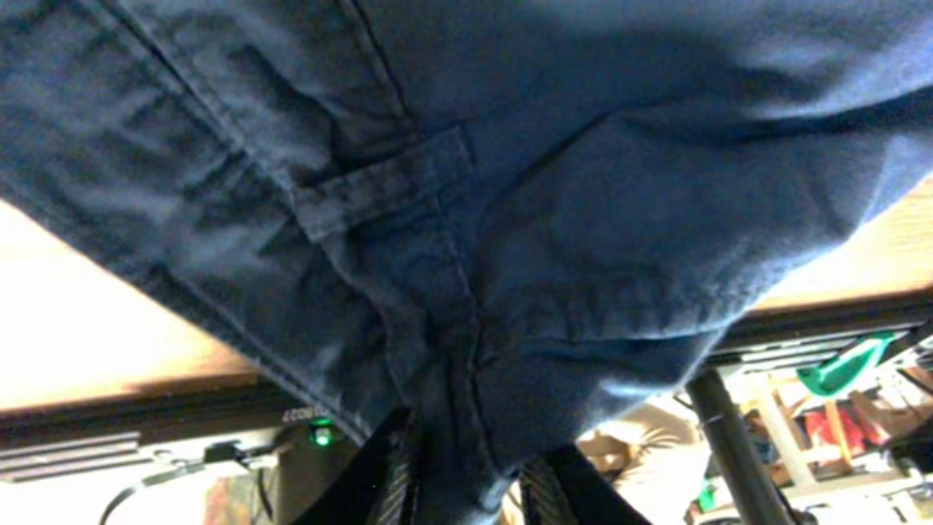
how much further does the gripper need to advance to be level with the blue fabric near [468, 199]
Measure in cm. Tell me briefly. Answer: Close to 7.1 cm.
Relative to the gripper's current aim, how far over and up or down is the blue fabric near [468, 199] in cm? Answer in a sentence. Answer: I'd say 0.0 cm right and 2.5 cm up.
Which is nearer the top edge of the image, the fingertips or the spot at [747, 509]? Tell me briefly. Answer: The fingertips are closer to the top edge than the spot at [747, 509].
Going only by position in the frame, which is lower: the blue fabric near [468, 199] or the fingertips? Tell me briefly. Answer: The fingertips are lower in the frame.
